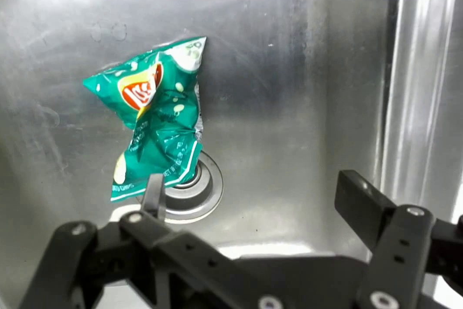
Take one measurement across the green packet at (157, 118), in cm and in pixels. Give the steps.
Real size ≈ 13.2 cm
Opposite edges: (142, 53), (174, 185)
Apparent size = √((174 − 142)² + (185 − 53)²) = 136 px
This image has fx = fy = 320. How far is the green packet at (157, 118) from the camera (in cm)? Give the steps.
Depth = focal length × real size / apparent size = 320 × 13.2 / 136 = 31.1 cm
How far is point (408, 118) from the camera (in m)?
0.204
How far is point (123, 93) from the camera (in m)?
0.294
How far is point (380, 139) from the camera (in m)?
0.219
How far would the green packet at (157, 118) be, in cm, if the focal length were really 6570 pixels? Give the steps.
Depth = focal length × real size / apparent size = 6570 × 13.2 / 136 = 637.7 cm
